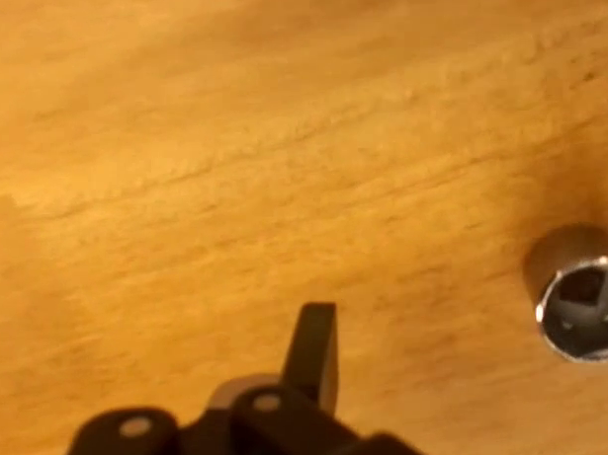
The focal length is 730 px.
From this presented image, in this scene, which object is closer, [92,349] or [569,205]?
[569,205]

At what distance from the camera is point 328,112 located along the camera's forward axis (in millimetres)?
189

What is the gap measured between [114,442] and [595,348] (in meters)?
0.115

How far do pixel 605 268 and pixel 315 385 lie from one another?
0.276 ft

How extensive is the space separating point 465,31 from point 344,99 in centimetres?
3.5

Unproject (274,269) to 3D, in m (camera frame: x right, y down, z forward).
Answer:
(-0.008, 0.012, 0.204)

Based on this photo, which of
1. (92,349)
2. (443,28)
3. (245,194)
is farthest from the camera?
(92,349)

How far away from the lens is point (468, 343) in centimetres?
19.8

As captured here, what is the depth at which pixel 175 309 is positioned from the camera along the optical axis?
8.42 inches

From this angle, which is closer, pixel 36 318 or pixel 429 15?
pixel 429 15

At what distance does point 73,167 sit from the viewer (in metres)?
0.208

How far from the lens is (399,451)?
93 millimetres

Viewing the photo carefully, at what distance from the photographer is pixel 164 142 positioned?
0.201m

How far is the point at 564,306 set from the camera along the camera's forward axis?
0.173 m

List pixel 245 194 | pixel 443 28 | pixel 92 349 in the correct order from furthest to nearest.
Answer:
pixel 92 349, pixel 245 194, pixel 443 28

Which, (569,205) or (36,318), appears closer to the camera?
(569,205)

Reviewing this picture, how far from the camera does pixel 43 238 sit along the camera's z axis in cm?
21.6

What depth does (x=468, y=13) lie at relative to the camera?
175 millimetres

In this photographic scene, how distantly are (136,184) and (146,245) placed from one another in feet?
0.057

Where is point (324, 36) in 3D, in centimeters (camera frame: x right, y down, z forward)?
(0.6, -4.8, 18.4)

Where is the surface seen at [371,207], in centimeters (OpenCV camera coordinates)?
(1.8, -0.5, 19.3)

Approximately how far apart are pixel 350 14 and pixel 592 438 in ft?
0.444

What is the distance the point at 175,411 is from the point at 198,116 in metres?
0.089
